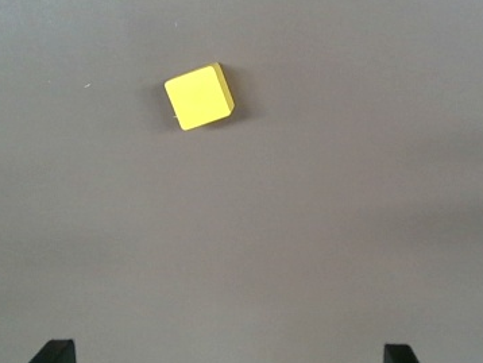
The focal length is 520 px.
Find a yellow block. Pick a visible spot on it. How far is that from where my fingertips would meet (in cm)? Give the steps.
Where the fingertips would meet: pixel (234, 356), depth ≈ 16.4 cm
Yellow block: pixel (200, 96), depth ≈ 49.0 cm
Forward = object depth − fingertip depth = 49.0 − 16.4 = 32.6 cm
Right of the fingertips ≈ -5.4 cm
Down from the fingertips ≈ -12.6 cm
Straight-line distance = √(forward² + right² + down²) = √(32.6² + (-5.4)² + (-12.6)²) = 35.4 cm
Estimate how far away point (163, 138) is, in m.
0.549
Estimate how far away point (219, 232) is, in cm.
57.7
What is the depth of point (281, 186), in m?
0.560
